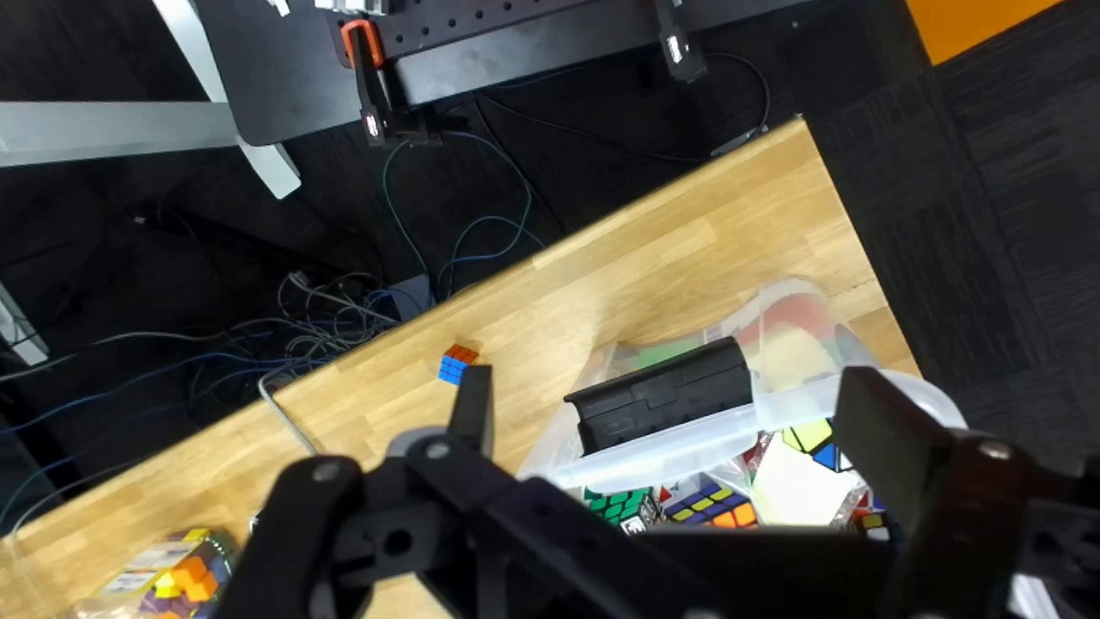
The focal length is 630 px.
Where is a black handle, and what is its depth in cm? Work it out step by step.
Position in the image: (662, 395)
Opposite edges: (578, 427), (747, 366)
Size in the image = sqrt((747 - 578)^2 + (427 - 366)^2) = 180 px
Real size ≈ 11.3 cm
Distance from the camera = focal length * real size / size in the image = 630 * 11.3 / 180 = 39.5 cm
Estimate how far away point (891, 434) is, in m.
0.135
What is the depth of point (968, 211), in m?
1.217
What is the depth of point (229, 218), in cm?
158.6
